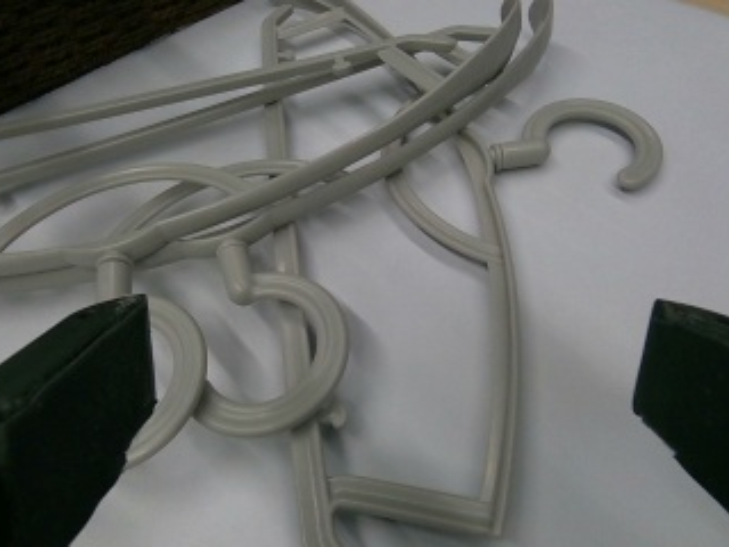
Relative to the camera, the point at (654, 368) sits at a depth of 9 cm.
Checking the point at (315, 162) against the basket at (10, 44), the one with less depth is the point at (315, 162).
The distance separating the point at (67, 74) and the basket at (10, 44) is roughly 3 cm.
Of the point at (659, 513) and the point at (64, 30), the one nearer the lens is the point at (659, 513).
The estimated depth of the point at (222, 105) from the camera is 28 cm.
